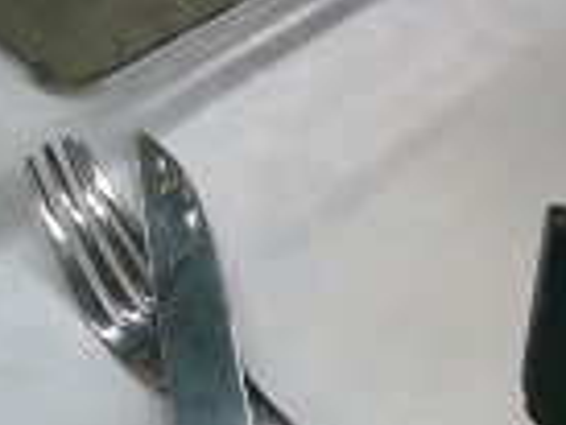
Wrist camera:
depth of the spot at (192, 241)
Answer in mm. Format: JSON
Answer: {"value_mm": 196}
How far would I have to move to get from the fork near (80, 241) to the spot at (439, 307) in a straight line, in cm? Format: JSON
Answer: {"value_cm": 8}
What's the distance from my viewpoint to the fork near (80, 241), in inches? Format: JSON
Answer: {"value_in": 7}
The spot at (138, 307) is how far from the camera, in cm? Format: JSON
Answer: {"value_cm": 19}
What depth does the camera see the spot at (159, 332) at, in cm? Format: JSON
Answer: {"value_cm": 18}
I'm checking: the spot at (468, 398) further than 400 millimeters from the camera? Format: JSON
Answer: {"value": false}
